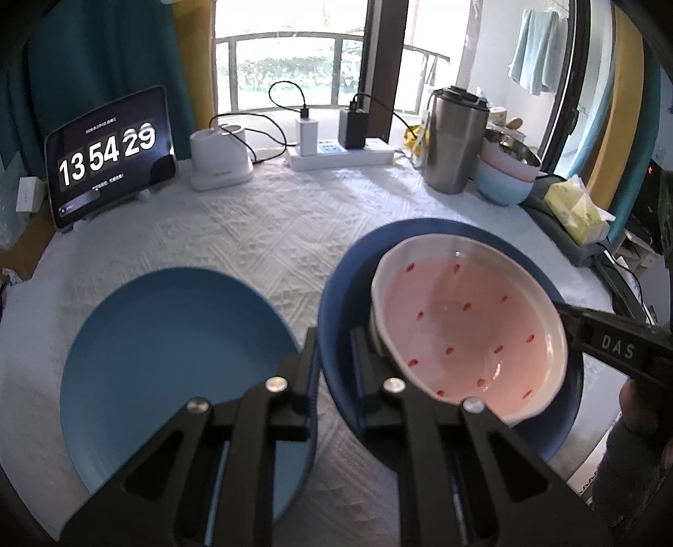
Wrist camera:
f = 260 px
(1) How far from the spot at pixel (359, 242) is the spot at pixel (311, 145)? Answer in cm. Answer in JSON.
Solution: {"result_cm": 28.8}
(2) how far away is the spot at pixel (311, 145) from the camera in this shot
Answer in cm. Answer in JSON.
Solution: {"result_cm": 36.5}
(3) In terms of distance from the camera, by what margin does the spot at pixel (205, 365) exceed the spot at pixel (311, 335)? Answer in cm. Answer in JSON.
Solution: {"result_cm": 5.2}
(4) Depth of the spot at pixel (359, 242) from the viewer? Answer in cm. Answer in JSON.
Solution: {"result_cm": 14.5}
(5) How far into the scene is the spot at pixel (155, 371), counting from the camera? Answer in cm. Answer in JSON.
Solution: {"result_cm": 15.0}
